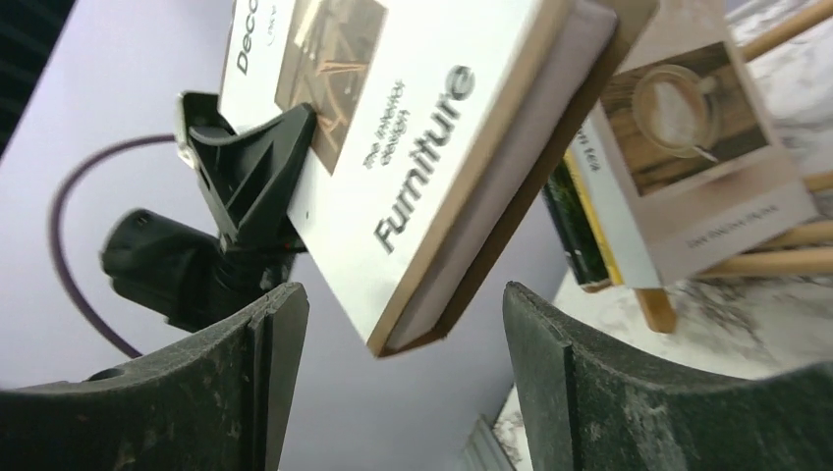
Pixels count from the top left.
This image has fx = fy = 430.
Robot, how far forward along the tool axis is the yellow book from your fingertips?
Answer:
137 mm
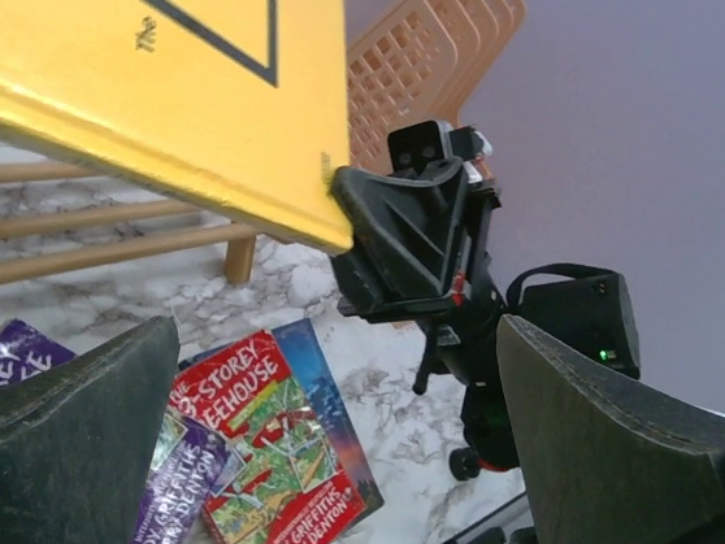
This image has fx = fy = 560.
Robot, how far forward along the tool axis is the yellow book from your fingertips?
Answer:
73 mm
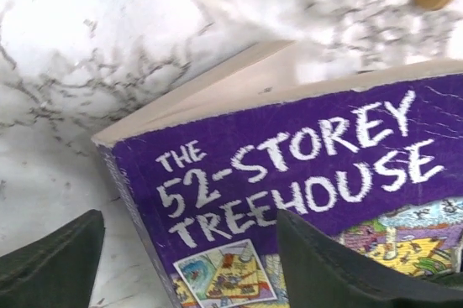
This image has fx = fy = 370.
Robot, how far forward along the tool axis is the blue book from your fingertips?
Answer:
9 mm
